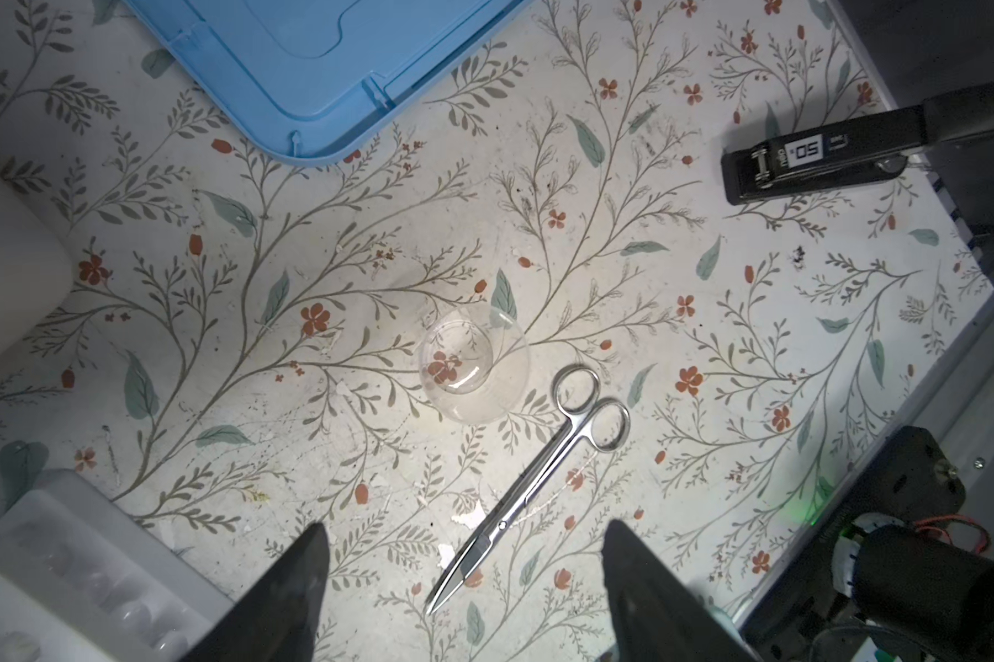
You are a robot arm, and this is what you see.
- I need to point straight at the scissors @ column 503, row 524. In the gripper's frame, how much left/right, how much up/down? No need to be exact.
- right by 1 in / down by 4 in
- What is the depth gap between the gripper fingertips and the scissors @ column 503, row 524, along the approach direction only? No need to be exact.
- 3 in
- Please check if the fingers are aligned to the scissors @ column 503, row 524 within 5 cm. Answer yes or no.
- no
